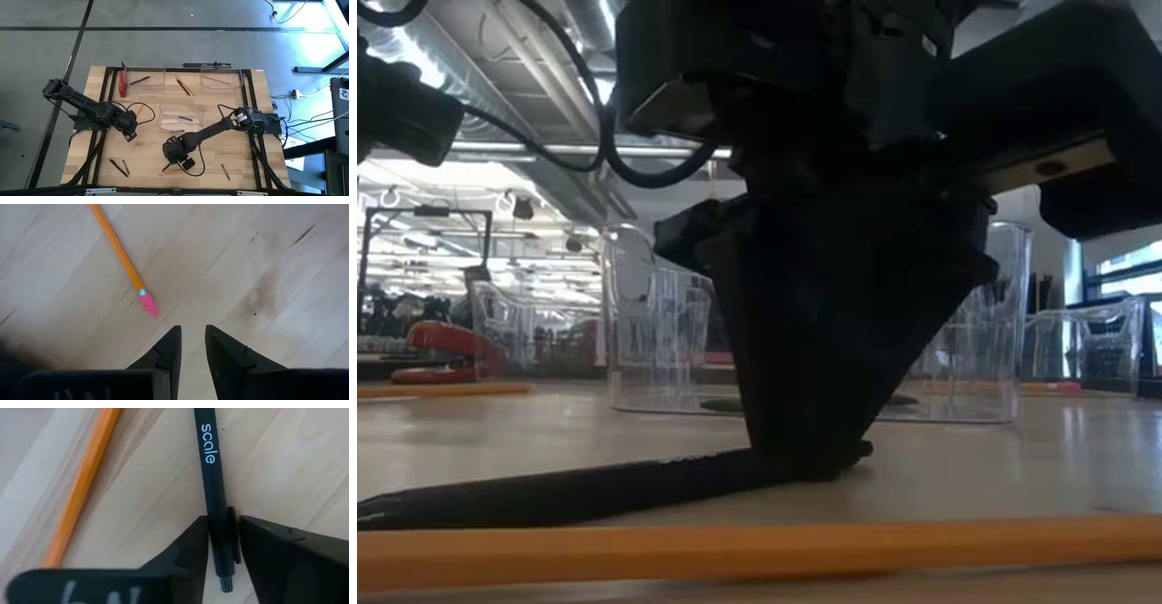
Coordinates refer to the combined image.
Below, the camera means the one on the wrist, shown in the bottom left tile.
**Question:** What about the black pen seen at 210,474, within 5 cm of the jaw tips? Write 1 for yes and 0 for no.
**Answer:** 1

